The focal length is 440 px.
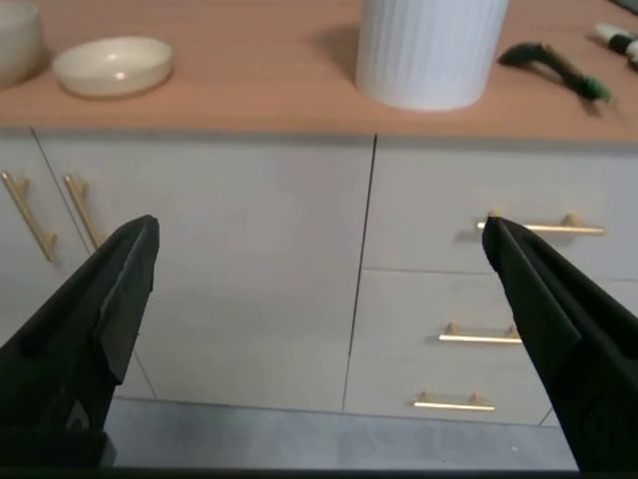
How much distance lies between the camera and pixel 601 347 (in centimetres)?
7.9

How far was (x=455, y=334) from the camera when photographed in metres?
0.66

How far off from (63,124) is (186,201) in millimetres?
151

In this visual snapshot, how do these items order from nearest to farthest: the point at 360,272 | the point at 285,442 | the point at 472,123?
the point at 472,123, the point at 360,272, the point at 285,442

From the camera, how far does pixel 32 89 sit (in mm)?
460

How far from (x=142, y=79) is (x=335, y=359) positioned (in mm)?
511

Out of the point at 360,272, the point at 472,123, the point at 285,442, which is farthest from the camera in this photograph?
the point at 285,442

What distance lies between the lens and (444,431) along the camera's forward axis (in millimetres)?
909

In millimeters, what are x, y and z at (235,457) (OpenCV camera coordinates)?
(-169, 444, 875)

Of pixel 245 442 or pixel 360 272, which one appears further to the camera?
pixel 245 442

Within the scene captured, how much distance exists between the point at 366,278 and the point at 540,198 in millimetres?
227

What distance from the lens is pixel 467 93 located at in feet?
1.40

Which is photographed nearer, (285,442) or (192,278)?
(192,278)

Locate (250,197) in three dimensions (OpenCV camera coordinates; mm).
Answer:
(-79, -49, 499)

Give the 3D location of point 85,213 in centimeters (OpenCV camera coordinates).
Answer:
(-28.0, -3.1, 50.5)

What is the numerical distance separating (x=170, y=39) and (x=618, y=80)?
0.56 m

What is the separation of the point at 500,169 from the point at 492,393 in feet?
1.60

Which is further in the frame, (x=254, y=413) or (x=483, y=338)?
(x=254, y=413)

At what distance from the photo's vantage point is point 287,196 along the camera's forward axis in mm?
496

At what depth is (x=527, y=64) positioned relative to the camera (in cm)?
52.5

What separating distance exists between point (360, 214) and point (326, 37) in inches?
10.61

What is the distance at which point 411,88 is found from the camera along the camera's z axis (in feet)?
1.37

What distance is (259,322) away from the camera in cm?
66.4
